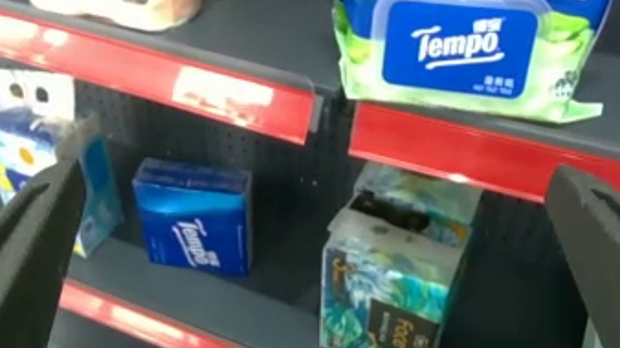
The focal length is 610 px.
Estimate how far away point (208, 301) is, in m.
0.792
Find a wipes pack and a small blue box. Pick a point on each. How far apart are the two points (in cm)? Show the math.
Wipes pack: at (468, 26), depth ≈ 39.5 cm
Small blue box: at (191, 196), depth ≈ 73.7 cm
Difference across the image ≈ 24.9 cm
Depth difference = 73.7 - 39.5 = 34.2 cm
Distance = √(difference across the image² + depth difference²) = √(24.9² + 34.2²) = 42.3 cm
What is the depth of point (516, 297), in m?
0.807
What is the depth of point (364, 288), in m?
0.628
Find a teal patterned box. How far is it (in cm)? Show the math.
Pixel: (391, 270)
Edges: (323, 278), (443, 318)
Span in pixels = √((443 - 323)² + (318 - 278)²) = 126 px
Real span ≈ 12.8 cm
Depth = focal length × real span / span in pixels = 610 × 12.8 / 126 = 62.0 cm
